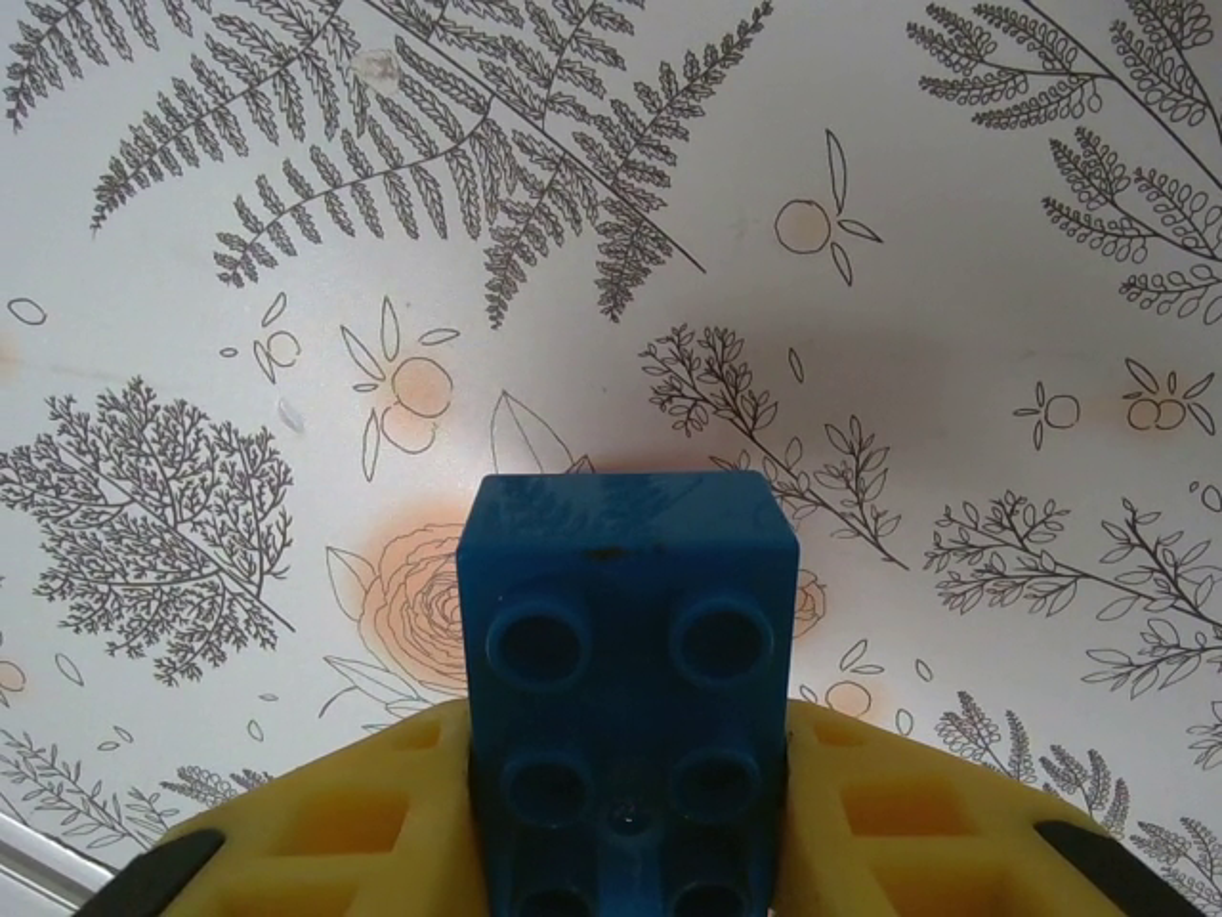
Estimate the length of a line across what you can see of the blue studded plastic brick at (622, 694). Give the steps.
True size ≈ 3.2 cm
Edges: (470, 694), (785, 694)
Size in pixels = 785 − 470 = 315 px
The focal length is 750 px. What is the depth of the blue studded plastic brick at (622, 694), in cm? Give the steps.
Depth = focal length × true size / size in pixels = 750 × 3.2 / 315 = 7.6 cm
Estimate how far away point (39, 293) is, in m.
0.126
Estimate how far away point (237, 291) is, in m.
0.123
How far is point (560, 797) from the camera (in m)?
0.077
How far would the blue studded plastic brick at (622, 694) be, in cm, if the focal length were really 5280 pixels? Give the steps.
Depth = focal length × true size / size in pixels = 5280 × 3.2 / 315 = 53.6 cm
